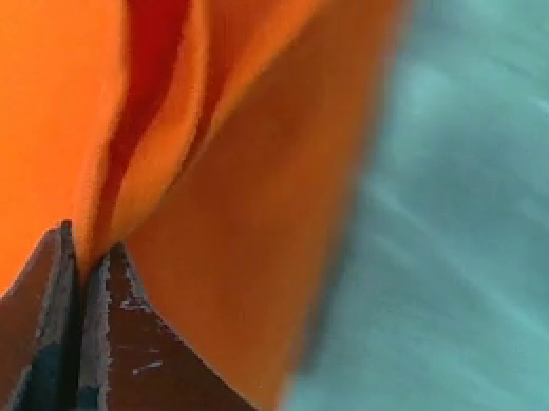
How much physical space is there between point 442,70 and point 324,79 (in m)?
0.031

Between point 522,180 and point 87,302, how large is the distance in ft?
0.445

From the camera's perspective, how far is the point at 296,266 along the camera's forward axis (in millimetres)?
214

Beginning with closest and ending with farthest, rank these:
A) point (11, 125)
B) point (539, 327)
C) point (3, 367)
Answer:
point (3, 367) < point (539, 327) < point (11, 125)

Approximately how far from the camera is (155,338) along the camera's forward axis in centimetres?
9.7

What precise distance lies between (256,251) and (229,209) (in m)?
0.013

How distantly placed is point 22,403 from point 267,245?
137 mm

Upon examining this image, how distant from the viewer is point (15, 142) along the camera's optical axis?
0.770 ft

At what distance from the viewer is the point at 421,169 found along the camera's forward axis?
21.9cm

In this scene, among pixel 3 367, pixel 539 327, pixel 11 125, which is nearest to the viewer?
pixel 3 367

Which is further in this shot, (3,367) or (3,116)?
(3,116)

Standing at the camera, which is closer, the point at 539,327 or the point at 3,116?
the point at 539,327

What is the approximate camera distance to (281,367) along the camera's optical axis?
218 mm

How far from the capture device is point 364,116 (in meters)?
0.218

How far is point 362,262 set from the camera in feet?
0.726

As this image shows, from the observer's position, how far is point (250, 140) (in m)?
0.204

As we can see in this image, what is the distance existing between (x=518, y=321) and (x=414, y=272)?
2.6 centimetres

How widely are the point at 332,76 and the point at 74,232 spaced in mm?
95

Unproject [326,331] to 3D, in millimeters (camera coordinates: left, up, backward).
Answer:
(-13, -33, -223)

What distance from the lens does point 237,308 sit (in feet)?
0.679

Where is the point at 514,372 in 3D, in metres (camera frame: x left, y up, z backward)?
(-0.056, -0.040, -0.214)

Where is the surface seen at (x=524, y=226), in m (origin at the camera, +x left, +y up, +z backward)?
(-0.059, -0.005, -0.214)

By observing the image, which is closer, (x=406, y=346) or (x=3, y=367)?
(x=3, y=367)
